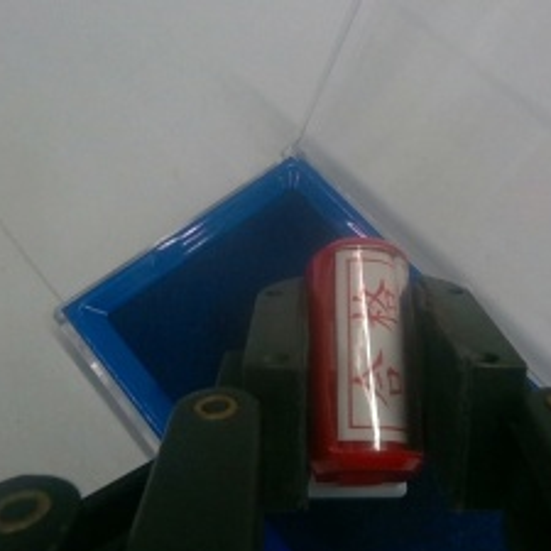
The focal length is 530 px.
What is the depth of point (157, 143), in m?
0.184
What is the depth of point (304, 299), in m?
0.102
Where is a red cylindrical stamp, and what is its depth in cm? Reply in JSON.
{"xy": [366, 451], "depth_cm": 8.4}
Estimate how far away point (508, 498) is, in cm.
7.5
